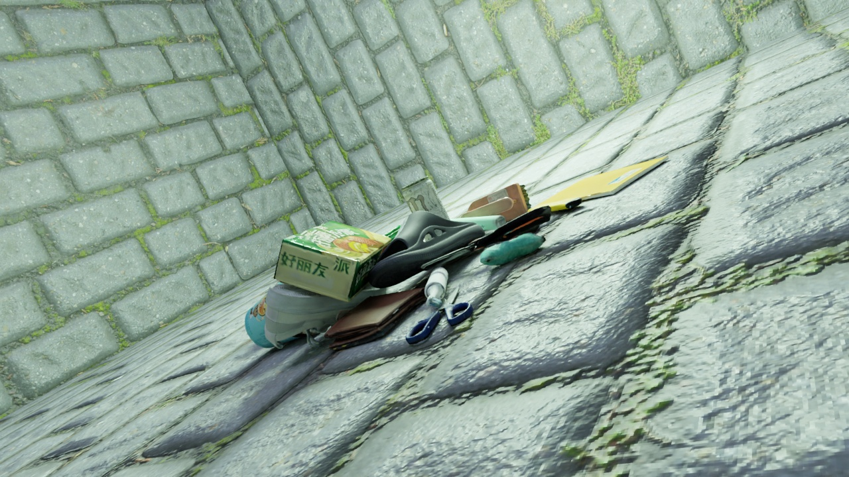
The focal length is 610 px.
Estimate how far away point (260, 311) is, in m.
0.949
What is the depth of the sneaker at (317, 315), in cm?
91.8
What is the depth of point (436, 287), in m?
0.774
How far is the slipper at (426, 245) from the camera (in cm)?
96.4
